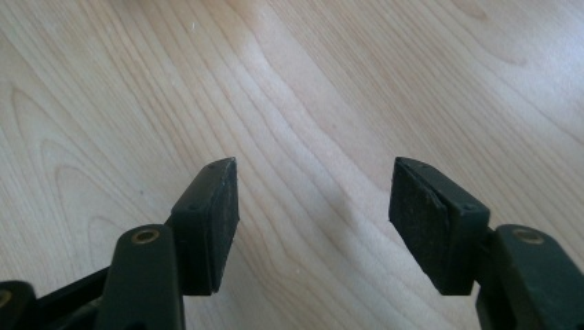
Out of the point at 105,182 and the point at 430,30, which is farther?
the point at 430,30

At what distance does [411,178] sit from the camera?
8.8 centimetres

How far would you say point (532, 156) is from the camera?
14.9 centimetres

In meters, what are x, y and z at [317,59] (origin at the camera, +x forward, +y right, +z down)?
(0.155, 0.013, -0.054)

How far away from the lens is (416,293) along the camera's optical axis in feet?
0.444

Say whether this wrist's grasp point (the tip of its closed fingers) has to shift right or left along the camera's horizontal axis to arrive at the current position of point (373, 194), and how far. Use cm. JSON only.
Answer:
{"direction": "right", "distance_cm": 3.1}

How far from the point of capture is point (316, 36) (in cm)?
15.7

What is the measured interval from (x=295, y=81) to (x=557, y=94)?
138mm

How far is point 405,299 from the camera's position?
13.5 centimetres

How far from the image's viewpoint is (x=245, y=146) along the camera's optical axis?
0.475ft

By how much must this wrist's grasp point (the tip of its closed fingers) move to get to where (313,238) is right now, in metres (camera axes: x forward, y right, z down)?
(0.026, 0.001, 0.028)

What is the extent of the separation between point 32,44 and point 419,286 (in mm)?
222

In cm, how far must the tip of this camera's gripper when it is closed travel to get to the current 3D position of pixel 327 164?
3.4

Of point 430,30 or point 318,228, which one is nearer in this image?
point 318,228

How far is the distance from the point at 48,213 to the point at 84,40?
3.45 inches

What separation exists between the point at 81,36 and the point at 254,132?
102 mm

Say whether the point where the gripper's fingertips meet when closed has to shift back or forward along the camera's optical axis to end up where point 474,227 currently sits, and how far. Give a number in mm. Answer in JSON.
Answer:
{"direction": "back", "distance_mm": 44}

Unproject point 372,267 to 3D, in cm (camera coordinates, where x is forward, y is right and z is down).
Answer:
(13.7, 3.7, 4.7)

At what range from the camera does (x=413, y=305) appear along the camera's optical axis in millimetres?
134

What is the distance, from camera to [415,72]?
15.5cm

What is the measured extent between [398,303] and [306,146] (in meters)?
0.083

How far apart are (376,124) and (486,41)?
79 millimetres

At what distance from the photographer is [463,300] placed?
0.445 ft

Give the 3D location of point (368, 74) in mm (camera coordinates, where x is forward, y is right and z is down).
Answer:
(154, 40, -46)
